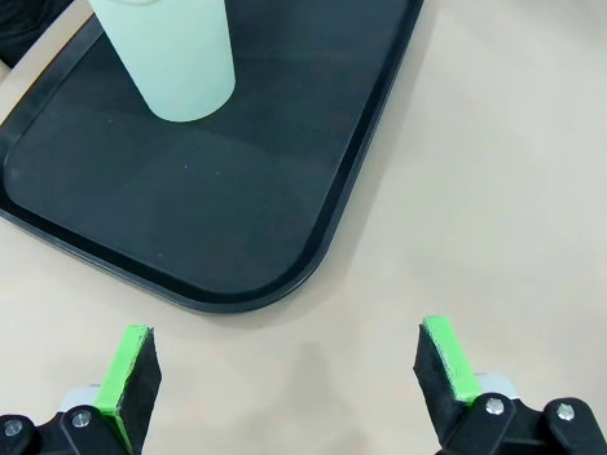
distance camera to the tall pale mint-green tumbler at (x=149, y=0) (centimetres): 20.8
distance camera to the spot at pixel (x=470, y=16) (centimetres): 34.7
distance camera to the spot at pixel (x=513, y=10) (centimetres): 35.0
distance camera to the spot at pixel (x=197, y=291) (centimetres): 25.2
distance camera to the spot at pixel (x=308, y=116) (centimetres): 30.2
